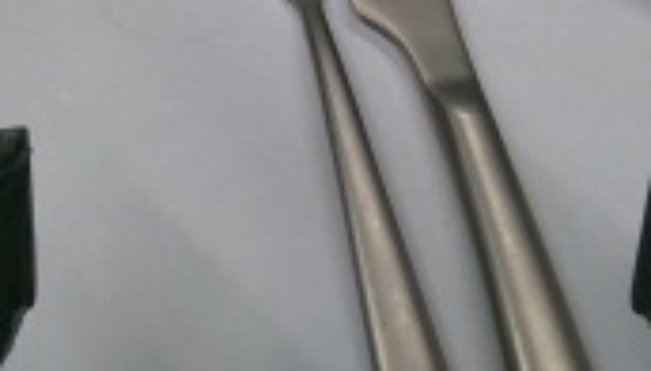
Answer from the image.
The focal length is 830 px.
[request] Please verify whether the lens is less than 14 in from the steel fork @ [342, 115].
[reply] Yes
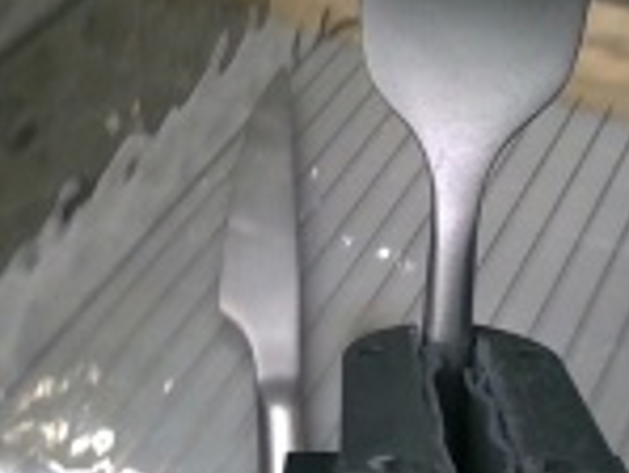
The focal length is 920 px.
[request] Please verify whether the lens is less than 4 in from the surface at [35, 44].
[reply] No
